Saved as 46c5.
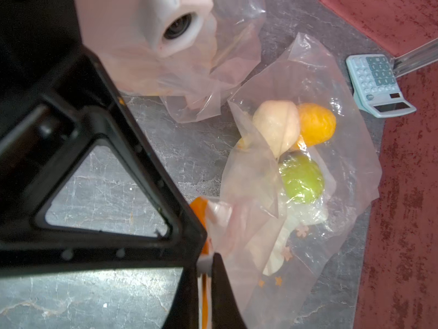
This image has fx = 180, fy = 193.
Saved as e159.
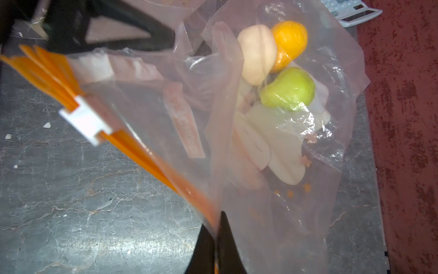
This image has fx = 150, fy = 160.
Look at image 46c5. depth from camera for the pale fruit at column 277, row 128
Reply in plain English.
It's about 28.2cm away.
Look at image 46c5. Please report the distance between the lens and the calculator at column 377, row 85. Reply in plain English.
I'd estimate 43.3cm.
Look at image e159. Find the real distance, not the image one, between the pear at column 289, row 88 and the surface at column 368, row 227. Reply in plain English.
About 29.2cm.
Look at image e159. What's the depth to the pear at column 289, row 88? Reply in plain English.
Maybe 25.0cm.
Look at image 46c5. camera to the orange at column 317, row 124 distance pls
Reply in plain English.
It's roughly 30.7cm from the lens.
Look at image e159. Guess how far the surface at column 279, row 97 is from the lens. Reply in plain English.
Somewhere near 25.9cm.
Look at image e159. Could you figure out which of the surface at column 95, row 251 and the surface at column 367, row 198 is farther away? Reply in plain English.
That would be the surface at column 367, row 198.
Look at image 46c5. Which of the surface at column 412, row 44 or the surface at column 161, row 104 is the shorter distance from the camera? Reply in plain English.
That would be the surface at column 161, row 104.
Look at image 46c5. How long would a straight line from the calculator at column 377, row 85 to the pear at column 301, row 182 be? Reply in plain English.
roughly 31.4cm
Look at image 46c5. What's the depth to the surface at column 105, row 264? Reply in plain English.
It's roughly 6.0cm from the lens.
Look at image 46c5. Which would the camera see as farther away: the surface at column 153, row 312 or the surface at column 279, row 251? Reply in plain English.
My answer is the surface at column 279, row 251.
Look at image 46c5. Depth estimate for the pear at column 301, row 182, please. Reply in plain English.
30.9cm or so.
